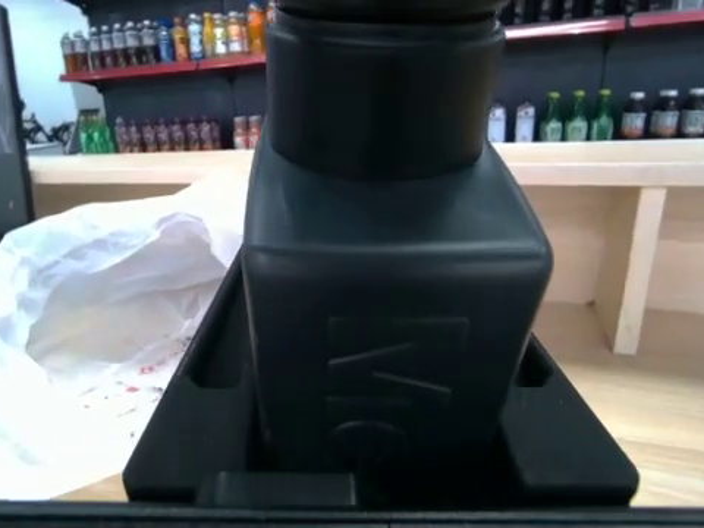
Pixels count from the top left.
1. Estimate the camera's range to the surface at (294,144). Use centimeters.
6.6
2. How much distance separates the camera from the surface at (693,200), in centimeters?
47.3
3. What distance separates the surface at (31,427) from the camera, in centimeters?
33.6
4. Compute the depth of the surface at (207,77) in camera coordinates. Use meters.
2.061
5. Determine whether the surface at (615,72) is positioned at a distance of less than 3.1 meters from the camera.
yes
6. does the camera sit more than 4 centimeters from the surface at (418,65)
yes
